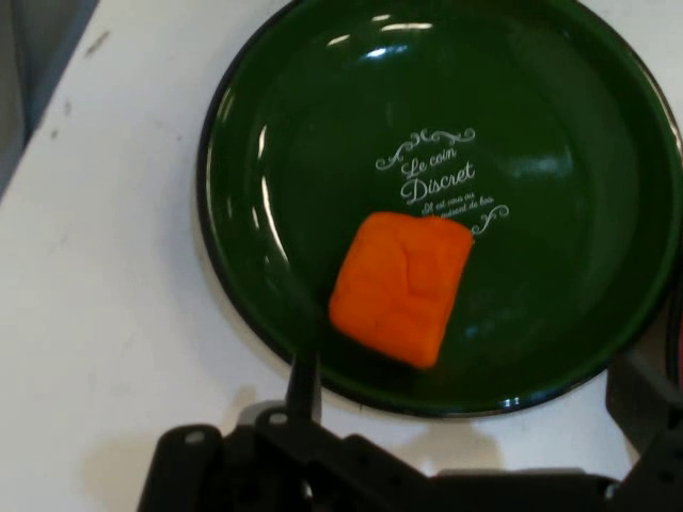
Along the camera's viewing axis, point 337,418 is 12 inches out.
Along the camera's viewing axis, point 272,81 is 13 inches out.
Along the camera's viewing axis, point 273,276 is 12 inches out.
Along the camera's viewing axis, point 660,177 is 12 inches out.
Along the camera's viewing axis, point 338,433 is 11 inches out.
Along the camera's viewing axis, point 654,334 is 12 inches out.
